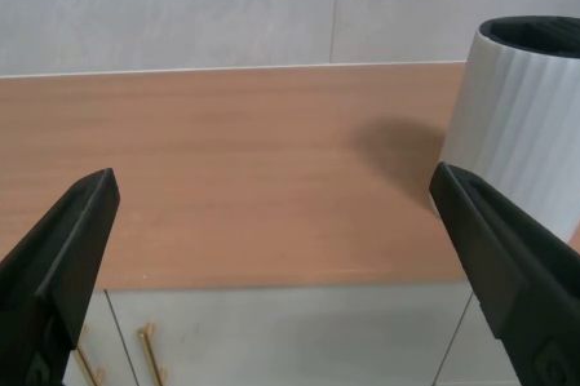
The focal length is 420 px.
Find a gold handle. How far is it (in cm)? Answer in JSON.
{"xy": [147, 331], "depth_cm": 46.9}
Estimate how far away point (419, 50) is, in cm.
90.7
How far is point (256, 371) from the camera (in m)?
0.546
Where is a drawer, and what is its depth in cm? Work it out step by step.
Position in the image: (314, 349)
Edge pixels: (130, 354), (447, 346)
Apparent size = √((447 − 130)² + (354 − 346)²) = 317 px
Real size ≈ 39.8 cm
Depth = focal length × real size ÷ apparent size = 420 × 39.8 ÷ 317 = 52.7 cm
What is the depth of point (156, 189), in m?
0.550
